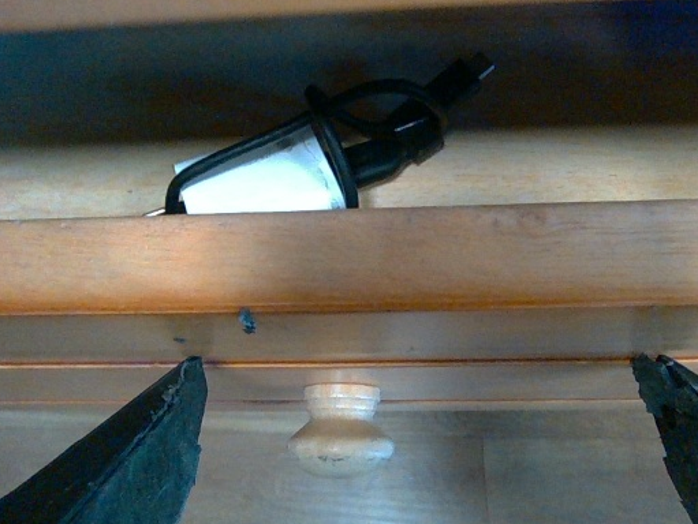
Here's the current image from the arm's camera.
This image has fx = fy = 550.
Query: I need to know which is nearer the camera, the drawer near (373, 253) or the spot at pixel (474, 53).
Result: The drawer near (373, 253) is the nearer one.
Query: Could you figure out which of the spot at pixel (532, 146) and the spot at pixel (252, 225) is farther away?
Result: The spot at pixel (532, 146).
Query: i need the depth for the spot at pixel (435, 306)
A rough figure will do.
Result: That's 0.08m.
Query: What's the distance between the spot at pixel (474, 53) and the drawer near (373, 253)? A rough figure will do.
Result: 0.15m
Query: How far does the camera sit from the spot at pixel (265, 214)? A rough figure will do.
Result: About 0.08m.
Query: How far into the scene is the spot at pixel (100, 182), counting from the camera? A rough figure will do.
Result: Somewhere near 0.20m.
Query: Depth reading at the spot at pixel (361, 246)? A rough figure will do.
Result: Somewhere near 0.08m.
